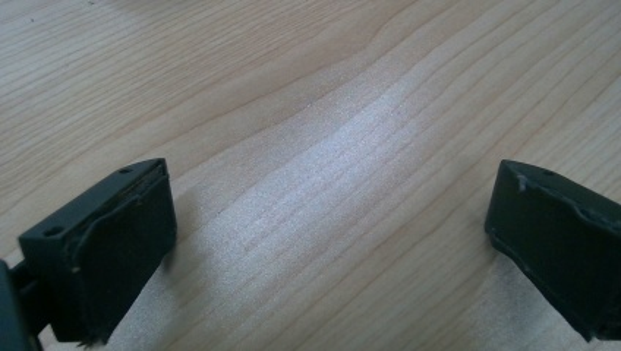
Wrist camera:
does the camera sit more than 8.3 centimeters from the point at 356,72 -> yes
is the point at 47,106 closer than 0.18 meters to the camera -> yes
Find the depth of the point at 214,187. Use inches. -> 4.0 inches, roughly.
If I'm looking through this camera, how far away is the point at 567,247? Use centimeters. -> That's 6.4 centimeters.
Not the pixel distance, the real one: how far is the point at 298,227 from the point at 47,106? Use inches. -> Around 3.8 inches, point to point.
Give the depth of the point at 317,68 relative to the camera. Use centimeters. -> It's about 11.9 centimeters away.
